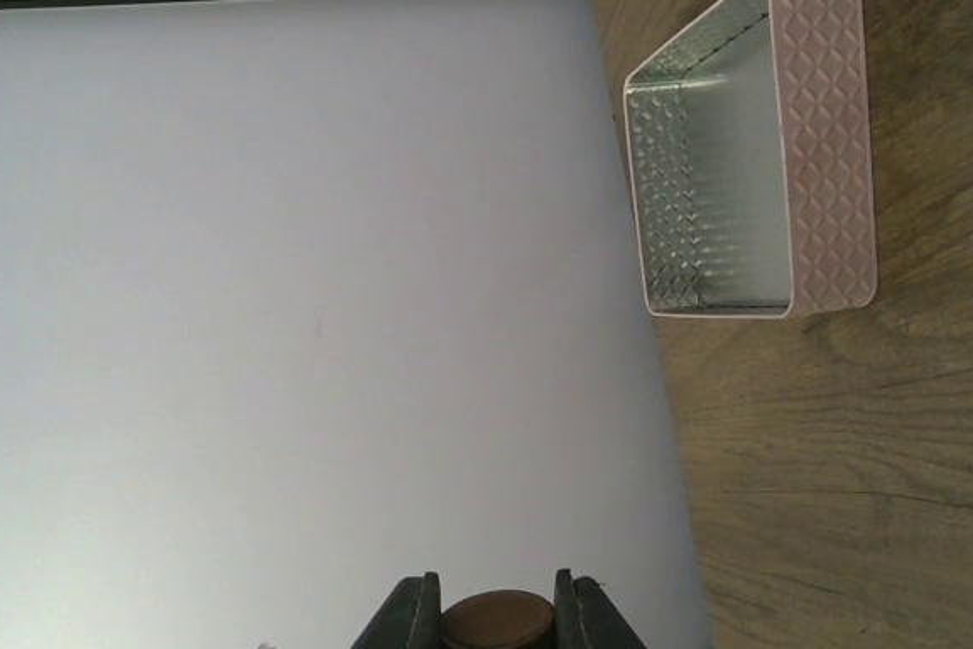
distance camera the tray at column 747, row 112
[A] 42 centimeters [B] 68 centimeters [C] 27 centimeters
A
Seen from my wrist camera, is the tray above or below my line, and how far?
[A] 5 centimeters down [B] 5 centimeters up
B
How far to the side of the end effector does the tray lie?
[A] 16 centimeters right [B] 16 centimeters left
A
